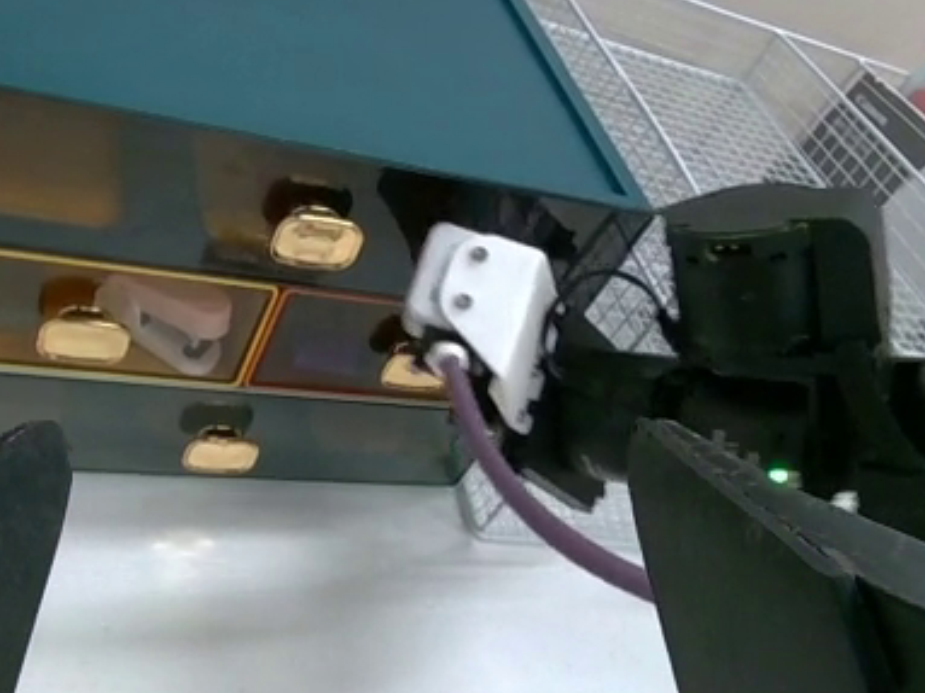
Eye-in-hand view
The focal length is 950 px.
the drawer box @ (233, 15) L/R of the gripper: left
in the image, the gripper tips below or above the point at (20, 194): below
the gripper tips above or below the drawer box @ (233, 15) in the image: below
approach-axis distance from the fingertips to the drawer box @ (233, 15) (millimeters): 304
